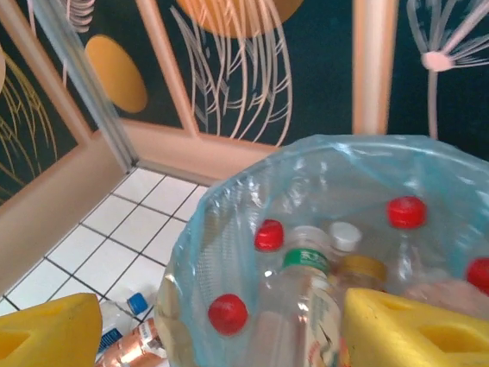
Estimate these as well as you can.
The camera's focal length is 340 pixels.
Query: Suppose I mirror this picture across its horizontal axis. Would the blue-capped bottle at (128, 361) then appear on the left or right?
Result: left
Query: If the only one of the blue-capped bottle at (128, 361) and the plastic bottles at (308, 275) left unmoved is the one nearest the lens, is the plastic bottles at (308, 275) left unmoved?
Result: yes
Query: If you set aside whichever of the blue-capped bottle at (128, 361) and the plastic bottles at (308, 275) is farther from the camera, is the blue-capped bottle at (128, 361) what remains?
Result: no
Query: If the photo is cropped starting at the lower edge, would the blue-capped bottle at (128, 361) be removed before the plastic bottles at (308, 275)?
Result: yes
Query: If we keep only the pixel columns to the left of the plastic bottles at (308, 275)'s center, is the blue-capped bottle at (128, 361)'s center kept?
Result: yes
